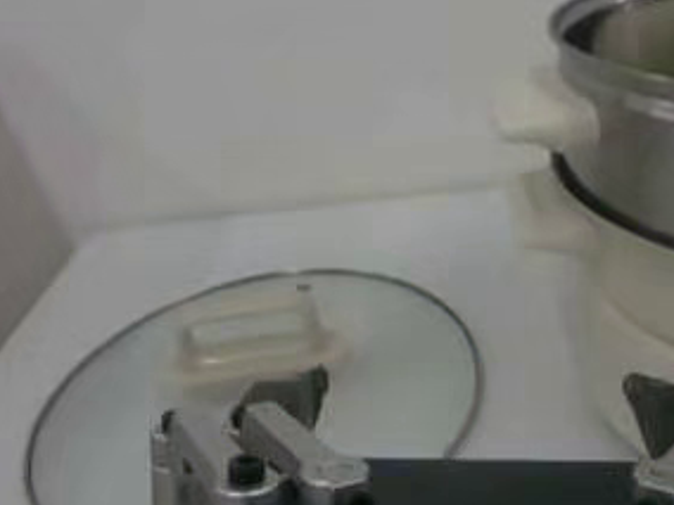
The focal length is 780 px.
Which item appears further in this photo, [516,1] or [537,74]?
[516,1]

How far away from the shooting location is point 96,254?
0.737 metres

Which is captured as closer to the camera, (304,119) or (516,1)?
(516,1)

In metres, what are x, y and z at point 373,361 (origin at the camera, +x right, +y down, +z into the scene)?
(0.026, 0.071, 0.522)

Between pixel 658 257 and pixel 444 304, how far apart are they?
9.86 inches

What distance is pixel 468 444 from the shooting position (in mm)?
445

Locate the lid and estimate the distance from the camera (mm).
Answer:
(255, 333), 514 mm

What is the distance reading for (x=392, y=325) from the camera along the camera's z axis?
1.811 feet

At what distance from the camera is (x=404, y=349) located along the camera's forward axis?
526 millimetres

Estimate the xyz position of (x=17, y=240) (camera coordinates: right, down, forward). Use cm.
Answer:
(-30.4, -1.4, 80.6)

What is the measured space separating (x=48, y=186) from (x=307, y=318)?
381 millimetres

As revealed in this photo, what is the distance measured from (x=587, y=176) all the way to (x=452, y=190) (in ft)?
1.236

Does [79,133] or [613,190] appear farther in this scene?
[79,133]

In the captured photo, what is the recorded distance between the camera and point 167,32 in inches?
27.04

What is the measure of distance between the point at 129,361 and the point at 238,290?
0.332 ft

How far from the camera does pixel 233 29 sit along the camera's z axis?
26.78 inches

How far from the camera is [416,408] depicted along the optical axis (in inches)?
18.73

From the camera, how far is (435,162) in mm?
727
